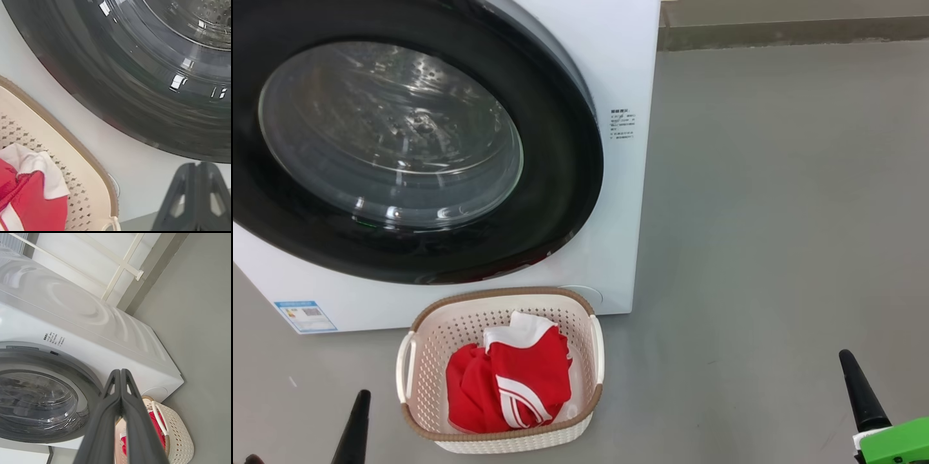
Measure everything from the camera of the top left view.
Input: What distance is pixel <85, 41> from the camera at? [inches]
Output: The camera is 16.4 in from pixel <85, 41>.
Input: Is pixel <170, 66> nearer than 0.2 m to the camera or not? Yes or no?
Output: no
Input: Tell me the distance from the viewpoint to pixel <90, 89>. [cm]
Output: Estimated at 43.6 cm.
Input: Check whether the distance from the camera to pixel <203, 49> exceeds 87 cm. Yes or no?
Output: no
